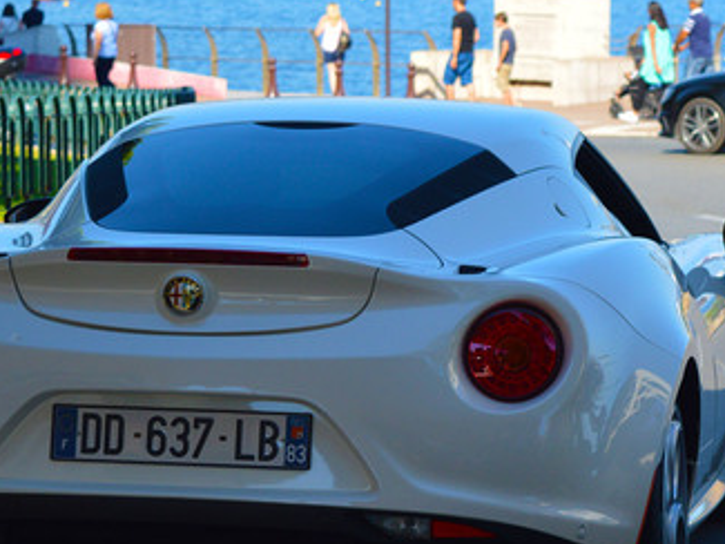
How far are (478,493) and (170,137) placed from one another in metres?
1.64

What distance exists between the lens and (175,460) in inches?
178

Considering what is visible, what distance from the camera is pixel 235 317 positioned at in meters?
4.55

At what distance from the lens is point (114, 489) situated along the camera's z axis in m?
4.52

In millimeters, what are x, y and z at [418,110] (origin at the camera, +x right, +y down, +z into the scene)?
(150, -434, 5880)

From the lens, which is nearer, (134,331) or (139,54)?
(134,331)

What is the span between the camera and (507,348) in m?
4.56

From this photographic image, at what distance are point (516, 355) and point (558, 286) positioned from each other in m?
0.20

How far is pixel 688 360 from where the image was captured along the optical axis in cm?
529

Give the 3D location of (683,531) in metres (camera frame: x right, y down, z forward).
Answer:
(0.78, 0.63, 5.33)

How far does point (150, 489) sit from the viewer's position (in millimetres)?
4502

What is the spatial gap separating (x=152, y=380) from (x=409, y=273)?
0.57 meters

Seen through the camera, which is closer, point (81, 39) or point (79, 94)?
point (79, 94)

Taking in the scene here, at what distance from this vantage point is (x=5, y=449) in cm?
463

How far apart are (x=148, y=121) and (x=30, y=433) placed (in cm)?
151

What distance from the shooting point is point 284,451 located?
4500mm

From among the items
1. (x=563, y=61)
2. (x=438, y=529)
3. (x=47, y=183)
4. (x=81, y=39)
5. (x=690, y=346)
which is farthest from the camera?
(x=81, y=39)

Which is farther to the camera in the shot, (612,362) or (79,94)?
(79,94)

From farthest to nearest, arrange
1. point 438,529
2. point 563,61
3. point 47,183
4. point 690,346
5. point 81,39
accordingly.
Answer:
point 81,39
point 563,61
point 47,183
point 690,346
point 438,529

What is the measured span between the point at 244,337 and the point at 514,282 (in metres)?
0.58

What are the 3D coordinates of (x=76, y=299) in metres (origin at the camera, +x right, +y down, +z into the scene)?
(-0.60, 0.06, 4.66)

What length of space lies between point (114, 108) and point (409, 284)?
12359mm

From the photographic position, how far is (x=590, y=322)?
467 cm
